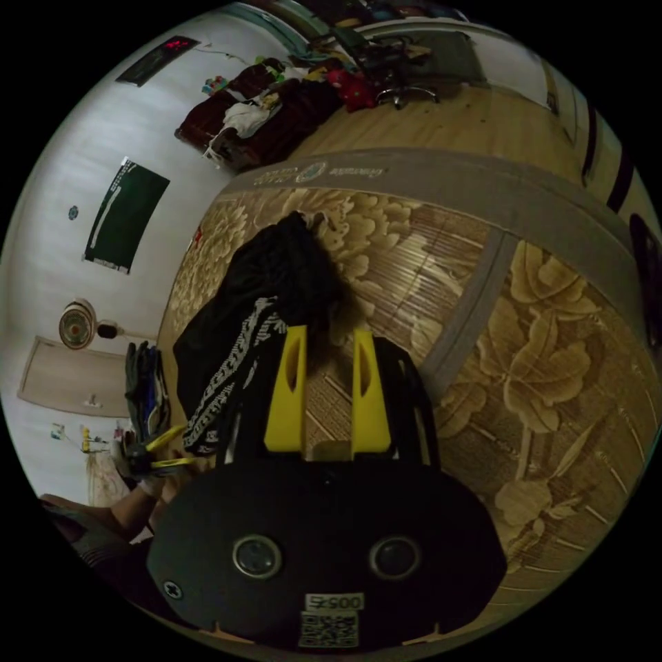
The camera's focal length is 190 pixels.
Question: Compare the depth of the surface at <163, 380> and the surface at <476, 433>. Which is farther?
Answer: the surface at <163, 380>

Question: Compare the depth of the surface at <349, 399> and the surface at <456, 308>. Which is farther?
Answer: the surface at <349, 399>

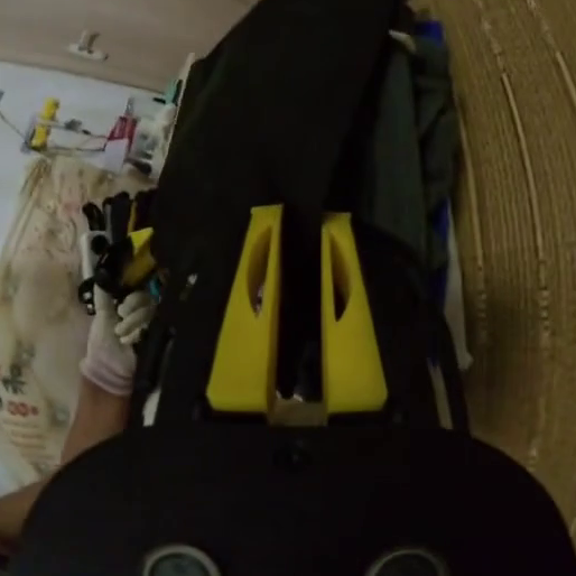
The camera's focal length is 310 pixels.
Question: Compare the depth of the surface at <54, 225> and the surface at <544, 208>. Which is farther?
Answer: the surface at <54, 225>

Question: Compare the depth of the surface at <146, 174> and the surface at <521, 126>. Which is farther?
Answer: the surface at <146, 174>

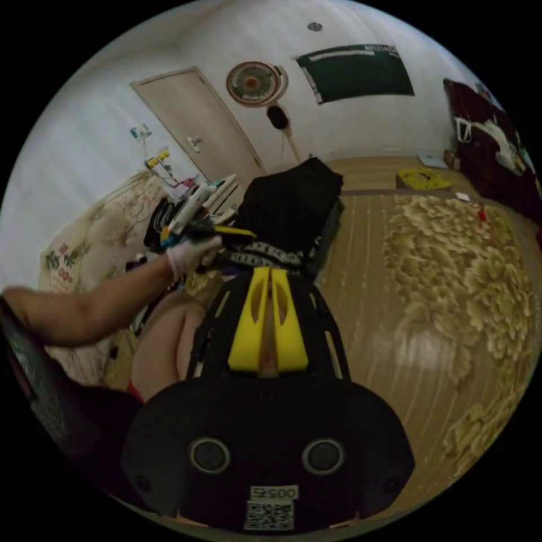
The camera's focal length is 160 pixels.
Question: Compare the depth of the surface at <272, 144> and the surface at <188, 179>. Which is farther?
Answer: the surface at <272, 144>

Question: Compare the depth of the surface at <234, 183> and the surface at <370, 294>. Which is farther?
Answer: the surface at <234, 183>

